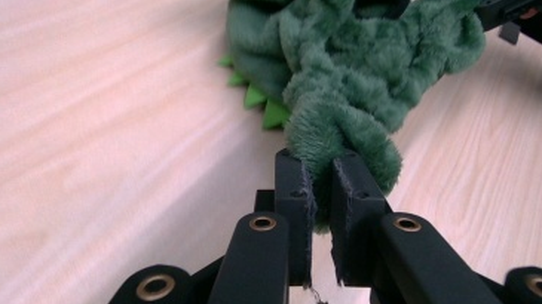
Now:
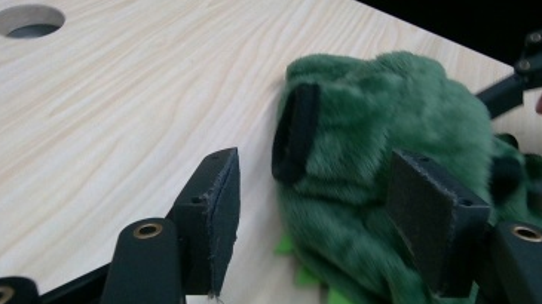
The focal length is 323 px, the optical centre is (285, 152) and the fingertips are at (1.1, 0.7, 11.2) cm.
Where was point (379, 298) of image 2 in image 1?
[282, 82]
